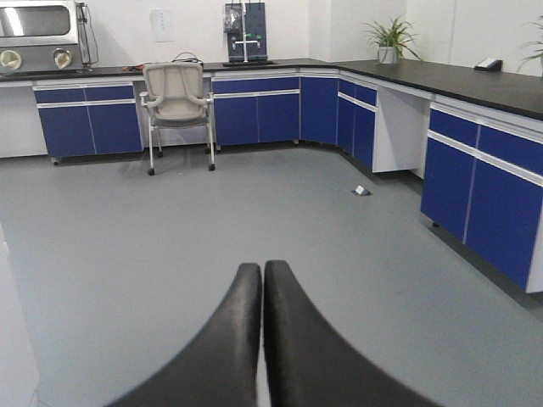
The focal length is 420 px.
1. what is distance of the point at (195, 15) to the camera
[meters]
About 3.968 m
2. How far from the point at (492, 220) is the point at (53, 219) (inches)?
About 93.2 in
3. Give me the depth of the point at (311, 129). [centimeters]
About 371.7 cm
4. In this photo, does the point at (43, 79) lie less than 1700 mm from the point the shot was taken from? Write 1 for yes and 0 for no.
0
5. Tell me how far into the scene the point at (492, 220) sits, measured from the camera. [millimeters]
About 1722 mm
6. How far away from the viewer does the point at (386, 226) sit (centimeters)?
About 228.4 cm
